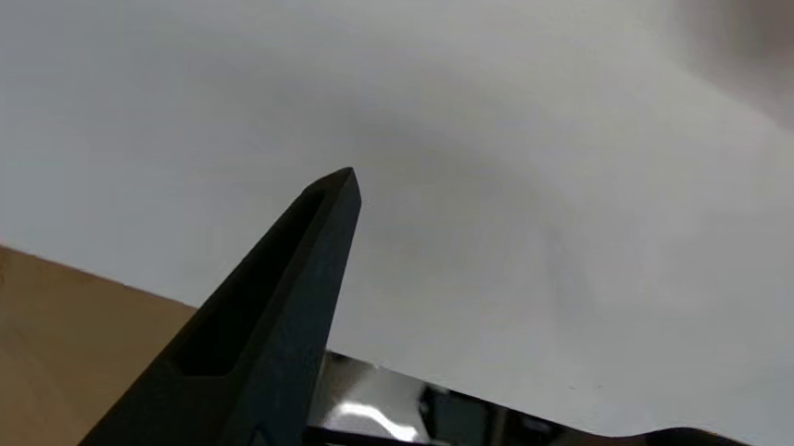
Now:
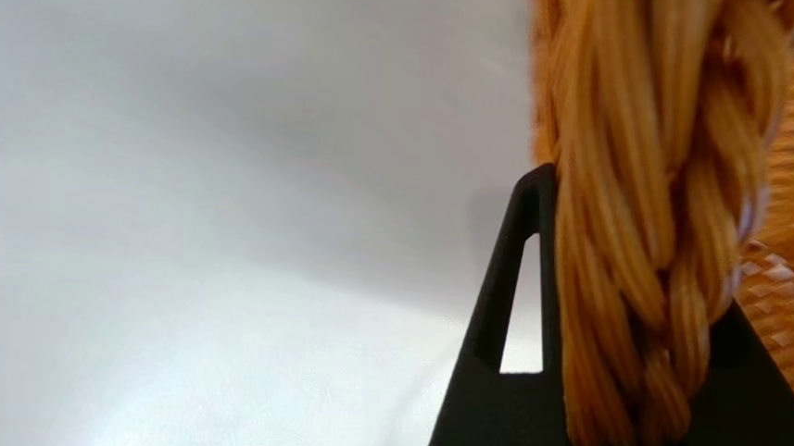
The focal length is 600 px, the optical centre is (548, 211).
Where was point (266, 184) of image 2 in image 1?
[659, 38]
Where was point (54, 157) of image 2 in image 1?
[550, 9]
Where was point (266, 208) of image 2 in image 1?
[656, 59]
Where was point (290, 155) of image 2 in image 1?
[678, 14]
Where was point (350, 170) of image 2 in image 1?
[712, 28]
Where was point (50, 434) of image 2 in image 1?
[476, 273]
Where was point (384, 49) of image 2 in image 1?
out of view
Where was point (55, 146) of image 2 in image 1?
[552, 1]
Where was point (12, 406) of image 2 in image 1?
[464, 236]
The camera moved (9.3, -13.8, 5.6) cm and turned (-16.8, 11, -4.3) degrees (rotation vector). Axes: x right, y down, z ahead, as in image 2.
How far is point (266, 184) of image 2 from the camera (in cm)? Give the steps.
In image 1: (659, 38)
Lens distortion: small
Without the rotation = (659, 38) rotated by (16.8, -11, 4.3) degrees = (570, -165)
Disparity in y = -165 - 184 = -349 px
Pixels from centre = -165 - 211 = -376 px
Depth = (focal length * move down - pixels from centre * move ahead) / disparity = (600 * (-13.8) - (-376) * 5.6) / (-349) = (-8280 - (-2105.6)) / (-349) = -6174.4 / (-349) = 17.7 cm
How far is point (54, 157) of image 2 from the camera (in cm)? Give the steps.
In image 1: (550, 9)
Lens distortion: small
Without the rotation = (550, 9) rotated by (16.8, -11, 4.3) degrees = (449, -226)
Disparity in x = 449 - 54 = 395 px
Pixels from centre = 449 - 548 = -99 px
Depth = (focal length * move right - pixels from centre * move ahead) / disparity = (600 * 9.3 - (-99) * 5.6) / 395 = (5580 - (-554.4)) / 395 = 6134.4 / 395 = 15.5 cm
